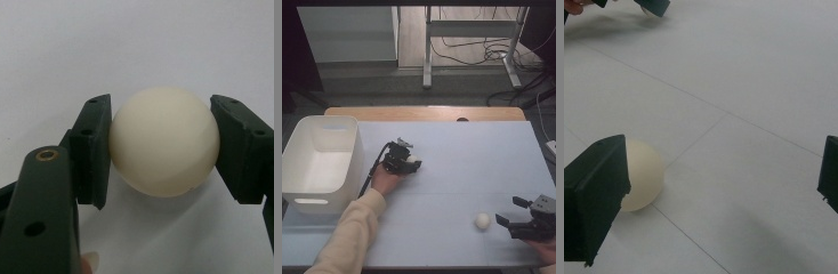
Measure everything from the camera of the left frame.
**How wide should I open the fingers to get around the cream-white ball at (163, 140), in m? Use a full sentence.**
Width-wise, the cream-white ball at (163, 140) comes in at 0.036 m.

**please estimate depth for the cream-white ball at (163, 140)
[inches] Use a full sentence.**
From the lens, the cream-white ball at (163, 140) is about 2.9 in away.

